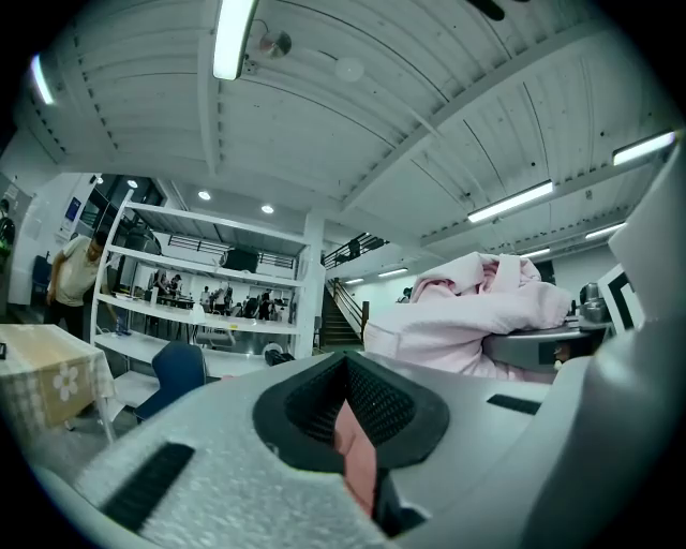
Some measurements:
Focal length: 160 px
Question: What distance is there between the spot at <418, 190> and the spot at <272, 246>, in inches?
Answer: 77.9 inches

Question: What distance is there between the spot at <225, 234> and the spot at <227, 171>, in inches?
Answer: 39.7 inches

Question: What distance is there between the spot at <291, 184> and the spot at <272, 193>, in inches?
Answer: 11.1 inches

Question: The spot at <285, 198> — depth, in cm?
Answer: 200.6 centimeters

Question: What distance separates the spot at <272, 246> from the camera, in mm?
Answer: 1644 millimeters

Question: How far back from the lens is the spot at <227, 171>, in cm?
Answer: 161.3 centimeters

